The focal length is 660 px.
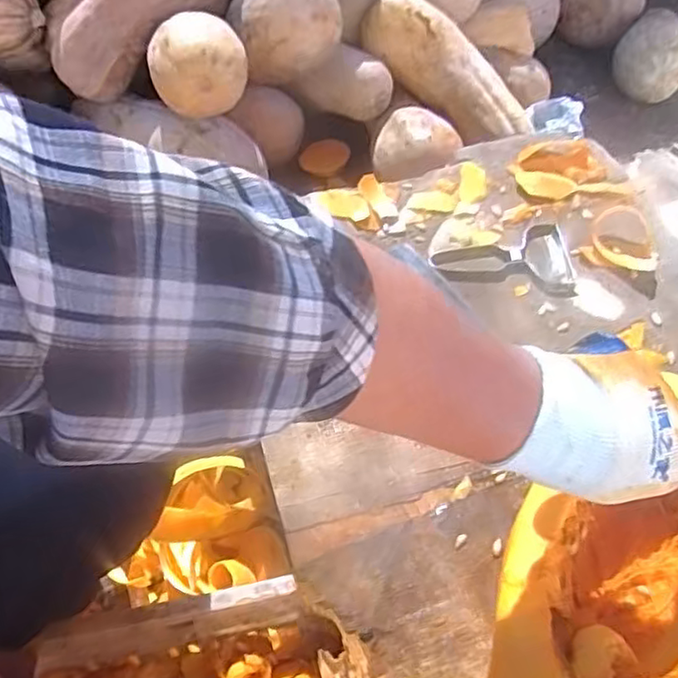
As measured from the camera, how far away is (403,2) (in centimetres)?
125.2

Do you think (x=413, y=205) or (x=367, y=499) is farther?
(x=413, y=205)

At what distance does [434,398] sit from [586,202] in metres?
0.568

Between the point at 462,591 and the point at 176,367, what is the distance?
1.185 ft

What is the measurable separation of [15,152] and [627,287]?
639 millimetres

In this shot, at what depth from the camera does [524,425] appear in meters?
0.328

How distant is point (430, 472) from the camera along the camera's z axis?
0.559 m

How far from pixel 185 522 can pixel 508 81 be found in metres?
1.042

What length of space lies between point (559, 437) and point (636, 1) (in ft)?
5.007

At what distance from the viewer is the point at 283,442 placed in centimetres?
58.0

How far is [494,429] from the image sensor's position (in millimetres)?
323

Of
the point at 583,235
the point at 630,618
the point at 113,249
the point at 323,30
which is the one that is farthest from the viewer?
the point at 323,30

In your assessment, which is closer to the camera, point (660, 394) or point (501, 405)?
point (501, 405)

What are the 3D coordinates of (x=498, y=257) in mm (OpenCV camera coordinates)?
(172, -85, 727)

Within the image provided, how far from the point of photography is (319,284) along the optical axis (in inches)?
9.94

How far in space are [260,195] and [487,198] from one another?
22.54 inches

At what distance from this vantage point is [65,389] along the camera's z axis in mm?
199

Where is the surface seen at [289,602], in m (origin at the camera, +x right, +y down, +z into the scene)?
(-0.041, 0.218, 0.521)

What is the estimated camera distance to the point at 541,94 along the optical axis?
4.444 ft

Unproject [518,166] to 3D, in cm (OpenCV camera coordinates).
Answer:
(21.5, -20.3, 82.2)

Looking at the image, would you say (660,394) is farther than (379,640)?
No

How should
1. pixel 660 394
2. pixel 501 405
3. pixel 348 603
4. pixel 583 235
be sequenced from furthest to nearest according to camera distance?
pixel 583 235 → pixel 348 603 → pixel 660 394 → pixel 501 405

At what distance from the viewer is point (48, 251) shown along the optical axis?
0.189 m
